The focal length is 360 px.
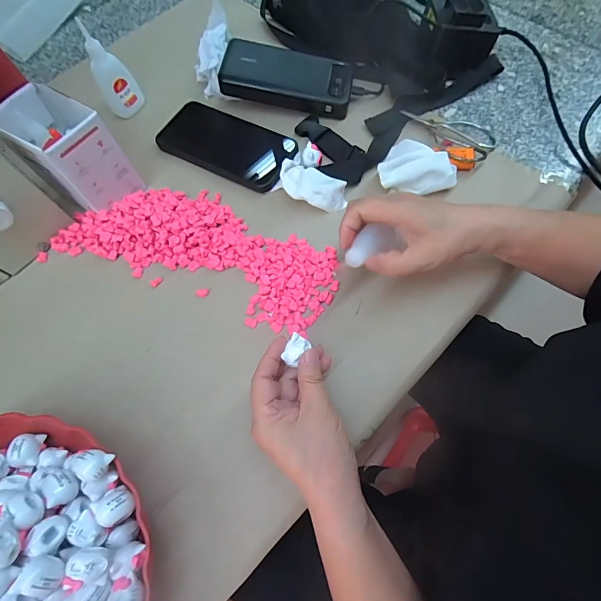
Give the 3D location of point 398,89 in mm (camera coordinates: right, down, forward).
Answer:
(124, -262, 462)

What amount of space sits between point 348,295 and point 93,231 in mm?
283

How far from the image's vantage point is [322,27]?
1.653 ft

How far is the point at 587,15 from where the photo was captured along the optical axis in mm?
514

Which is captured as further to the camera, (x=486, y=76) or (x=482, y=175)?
(x=486, y=76)

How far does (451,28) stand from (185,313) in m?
0.443

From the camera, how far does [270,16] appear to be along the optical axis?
0.551m

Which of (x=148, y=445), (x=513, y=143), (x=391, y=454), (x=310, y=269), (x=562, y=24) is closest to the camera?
(x=148, y=445)

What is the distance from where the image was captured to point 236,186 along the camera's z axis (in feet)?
1.424

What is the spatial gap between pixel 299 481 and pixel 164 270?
256 mm

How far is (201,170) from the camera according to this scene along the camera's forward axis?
17.55 inches

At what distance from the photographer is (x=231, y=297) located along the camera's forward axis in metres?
0.374

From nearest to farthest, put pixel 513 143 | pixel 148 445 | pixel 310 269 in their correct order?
pixel 148 445, pixel 310 269, pixel 513 143

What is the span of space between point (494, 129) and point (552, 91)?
0.098m

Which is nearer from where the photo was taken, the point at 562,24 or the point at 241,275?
the point at 241,275

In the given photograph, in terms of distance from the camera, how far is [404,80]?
17.83 inches

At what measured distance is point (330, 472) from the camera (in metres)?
0.248

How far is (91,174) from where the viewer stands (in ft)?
1.249

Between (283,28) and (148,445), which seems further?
(283,28)

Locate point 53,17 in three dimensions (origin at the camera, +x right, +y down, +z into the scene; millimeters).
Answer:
(-369, -422, 595)

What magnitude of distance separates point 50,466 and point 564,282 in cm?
47.6

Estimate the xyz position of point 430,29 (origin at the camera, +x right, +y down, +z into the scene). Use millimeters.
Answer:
(156, -321, 442)

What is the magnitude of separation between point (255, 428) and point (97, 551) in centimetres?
13.2
